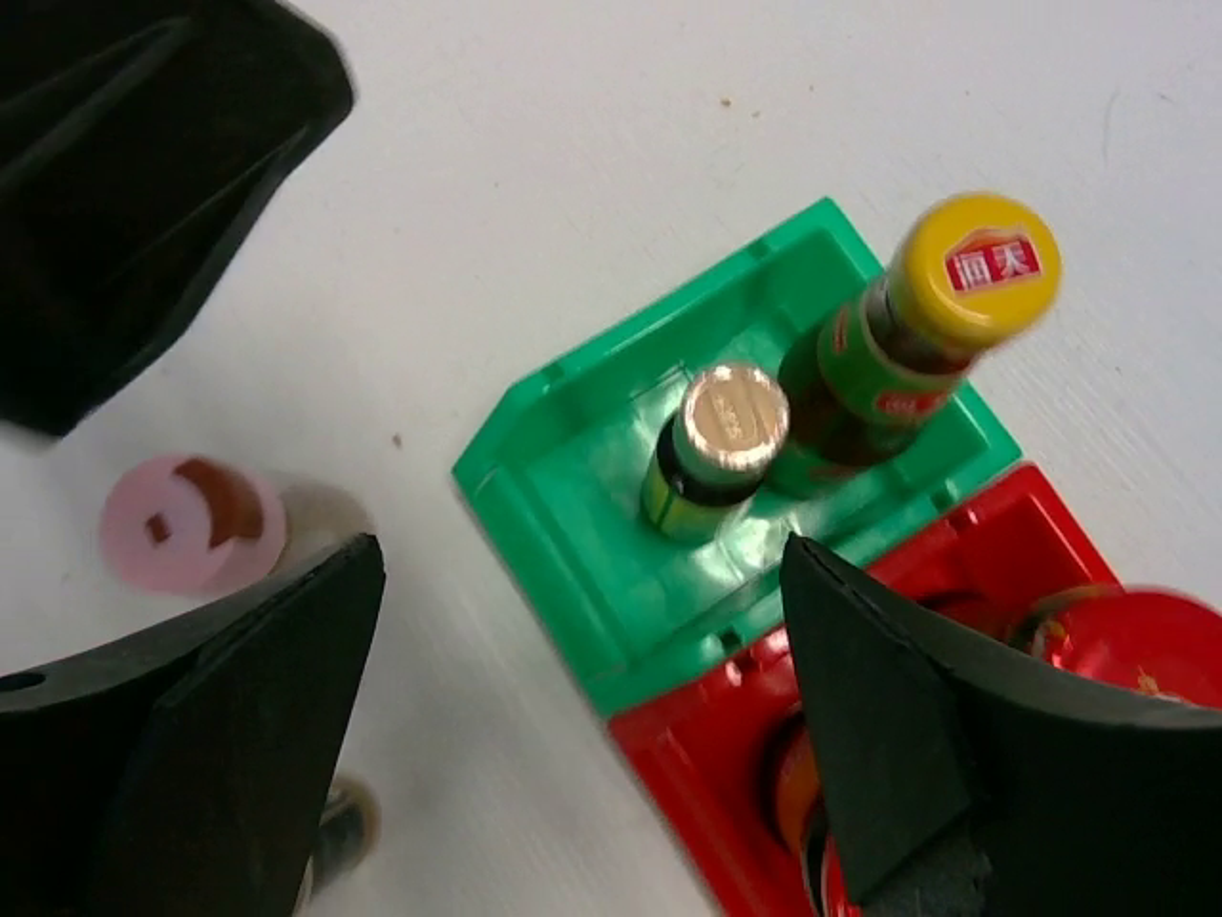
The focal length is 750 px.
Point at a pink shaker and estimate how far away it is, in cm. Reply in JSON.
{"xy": [193, 526], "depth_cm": 23.6}
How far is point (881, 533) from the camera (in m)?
0.259
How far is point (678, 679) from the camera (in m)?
0.259
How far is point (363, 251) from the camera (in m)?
0.367
